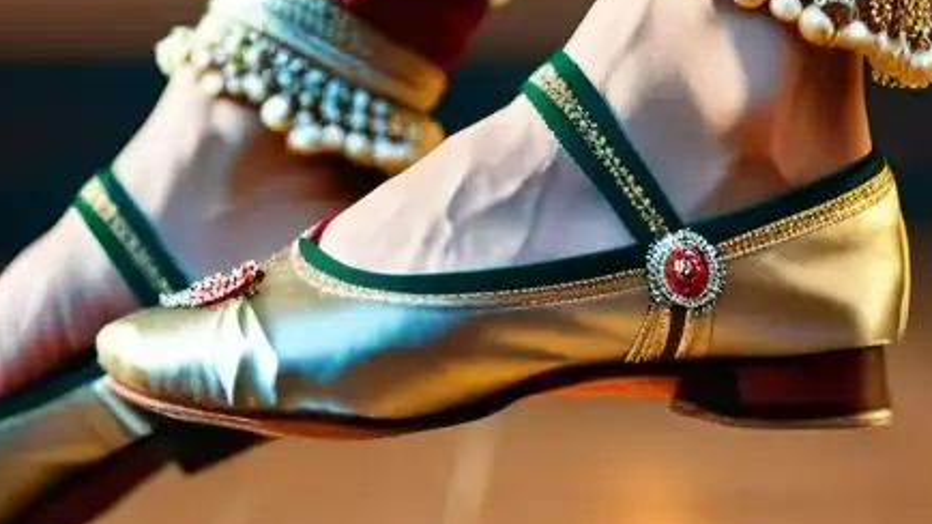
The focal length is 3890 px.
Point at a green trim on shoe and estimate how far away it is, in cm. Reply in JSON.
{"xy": [615, 183], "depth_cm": 117.3}
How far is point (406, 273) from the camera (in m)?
1.179
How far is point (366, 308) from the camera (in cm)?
117.8
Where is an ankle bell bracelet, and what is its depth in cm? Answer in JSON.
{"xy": [308, 69], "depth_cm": 127.3}
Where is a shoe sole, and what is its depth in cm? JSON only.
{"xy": [668, 379], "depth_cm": 118.7}
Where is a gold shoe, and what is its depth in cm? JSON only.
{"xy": [561, 318], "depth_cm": 117.3}
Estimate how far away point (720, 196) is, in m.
1.172
